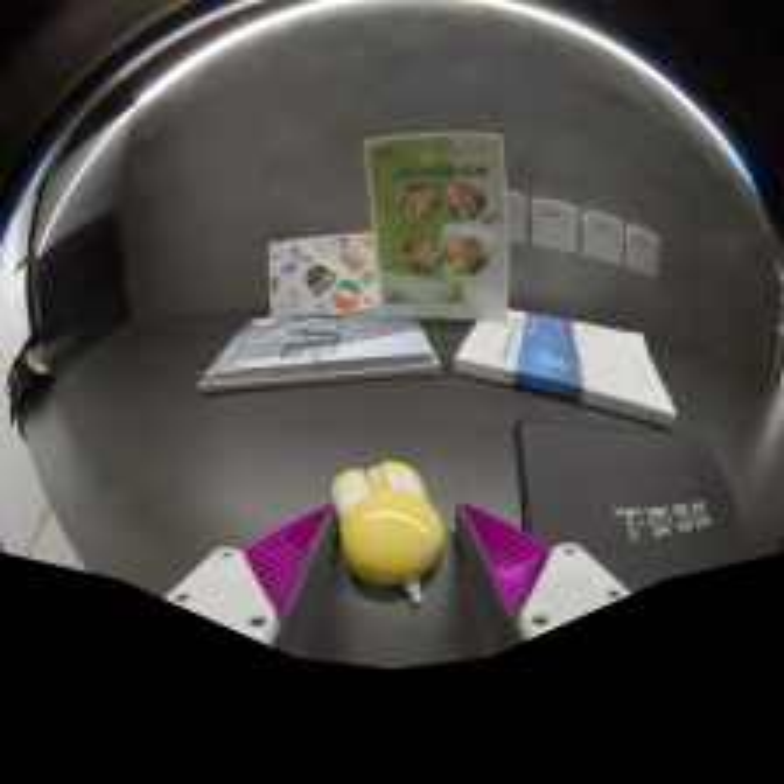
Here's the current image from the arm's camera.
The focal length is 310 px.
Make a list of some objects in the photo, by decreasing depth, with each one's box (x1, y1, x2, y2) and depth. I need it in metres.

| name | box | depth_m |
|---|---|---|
| white card with stickers | [270, 231, 382, 318] | 0.528 |
| white wall socket | [508, 192, 528, 245] | 0.427 |
| white wall socket | [532, 200, 578, 252] | 0.426 |
| gray and white book | [196, 312, 441, 392] | 0.419 |
| white wall socket | [584, 210, 623, 266] | 0.406 |
| green menu sign | [364, 133, 508, 318] | 0.395 |
| white box with blue band | [455, 312, 676, 427] | 0.342 |
| yellow computer mouse | [332, 462, 444, 584] | 0.137 |

